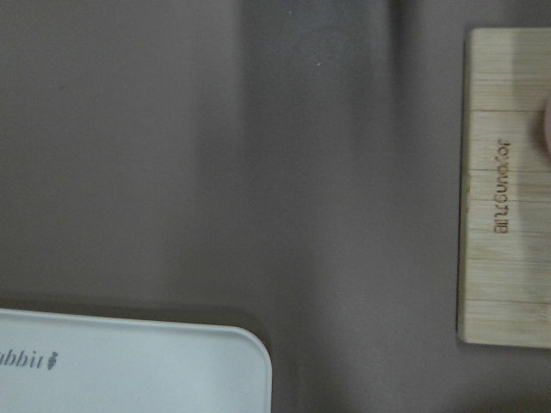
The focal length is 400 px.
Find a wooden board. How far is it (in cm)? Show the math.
Position in the image: (505, 168)
Edge pixels: (504, 28), (504, 344)
Size in the image = 344 - 28 = 316 px
Physical size: about 23.8 cm
Distance from the camera = focal length * physical size / size in the image = 400 * 23.8 / 316 = 30.1 cm
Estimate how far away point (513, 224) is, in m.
0.298
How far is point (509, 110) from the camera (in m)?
0.298
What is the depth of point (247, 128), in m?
0.328
